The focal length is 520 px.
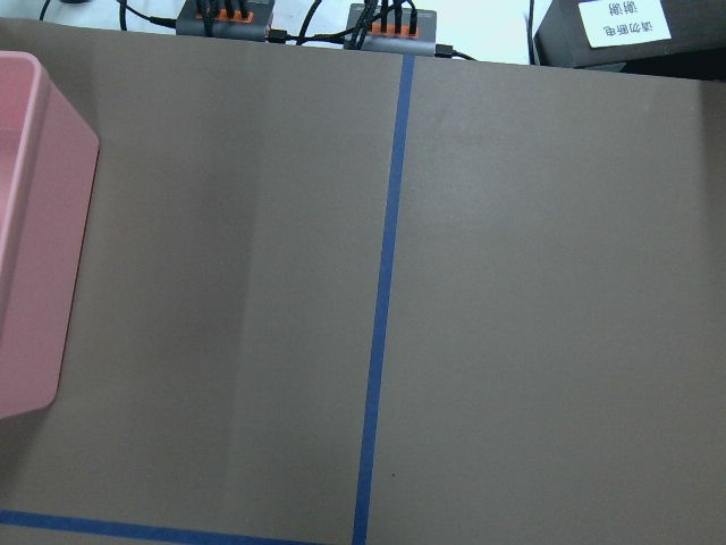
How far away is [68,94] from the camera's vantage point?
0.446 m

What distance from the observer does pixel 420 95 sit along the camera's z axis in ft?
1.469

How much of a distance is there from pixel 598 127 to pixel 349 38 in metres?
0.259

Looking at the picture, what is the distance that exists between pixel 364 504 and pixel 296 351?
0.123m

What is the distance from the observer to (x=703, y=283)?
41.9 cm

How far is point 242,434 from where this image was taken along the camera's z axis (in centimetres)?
39.3

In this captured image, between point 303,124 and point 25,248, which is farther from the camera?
point 303,124

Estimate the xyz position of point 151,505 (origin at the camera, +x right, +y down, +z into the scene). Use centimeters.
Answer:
(-15.6, 17.2, 38.3)

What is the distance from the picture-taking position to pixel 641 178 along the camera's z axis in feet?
1.427

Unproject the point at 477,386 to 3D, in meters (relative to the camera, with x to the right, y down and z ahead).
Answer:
(0.086, 0.089, 0.402)

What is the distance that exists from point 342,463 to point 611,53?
1.442 feet

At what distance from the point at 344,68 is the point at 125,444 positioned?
0.349 meters

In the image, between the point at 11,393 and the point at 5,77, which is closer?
the point at 11,393

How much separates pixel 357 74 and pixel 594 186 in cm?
22.1

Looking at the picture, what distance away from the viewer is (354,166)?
435 millimetres

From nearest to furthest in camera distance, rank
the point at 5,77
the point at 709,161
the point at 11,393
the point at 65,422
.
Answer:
the point at 11,393
the point at 5,77
the point at 65,422
the point at 709,161

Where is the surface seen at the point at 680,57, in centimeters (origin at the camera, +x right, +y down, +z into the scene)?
(30.0, -20.3, 49.7)

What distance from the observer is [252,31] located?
1.767ft

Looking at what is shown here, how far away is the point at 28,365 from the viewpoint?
0.356 meters

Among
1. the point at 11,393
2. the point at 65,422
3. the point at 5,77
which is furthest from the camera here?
the point at 65,422

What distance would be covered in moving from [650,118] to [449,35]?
0.773ft

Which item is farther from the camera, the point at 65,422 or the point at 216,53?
the point at 216,53

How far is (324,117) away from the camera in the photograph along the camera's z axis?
443mm
